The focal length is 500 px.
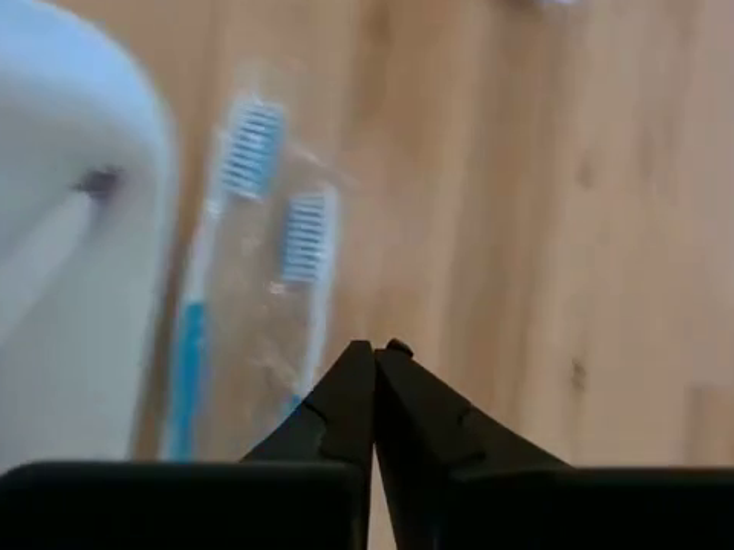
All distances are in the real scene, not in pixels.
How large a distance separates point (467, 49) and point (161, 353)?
14.7 cm

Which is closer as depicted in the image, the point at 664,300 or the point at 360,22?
the point at 360,22

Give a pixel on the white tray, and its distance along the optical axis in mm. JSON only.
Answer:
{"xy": [5, 229], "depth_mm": 136}

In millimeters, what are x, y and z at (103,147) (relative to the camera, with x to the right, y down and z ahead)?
(-80, -39, 144)

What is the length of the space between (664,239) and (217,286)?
0.171 meters

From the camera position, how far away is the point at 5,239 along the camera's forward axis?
0.447ft

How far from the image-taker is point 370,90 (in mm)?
168

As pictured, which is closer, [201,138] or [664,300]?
[201,138]

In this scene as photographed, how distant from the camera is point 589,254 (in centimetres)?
19.4

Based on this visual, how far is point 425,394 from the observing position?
7.8 cm

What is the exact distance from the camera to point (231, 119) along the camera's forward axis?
0.510ft

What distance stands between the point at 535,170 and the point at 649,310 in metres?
0.073

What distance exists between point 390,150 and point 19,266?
12.2 cm

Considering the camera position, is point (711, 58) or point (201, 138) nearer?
point (201, 138)

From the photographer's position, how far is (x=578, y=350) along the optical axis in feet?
0.636

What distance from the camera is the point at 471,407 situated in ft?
0.244

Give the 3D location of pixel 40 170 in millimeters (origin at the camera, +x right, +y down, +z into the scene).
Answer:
(-97, -31, 139)

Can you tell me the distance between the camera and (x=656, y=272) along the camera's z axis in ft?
0.666
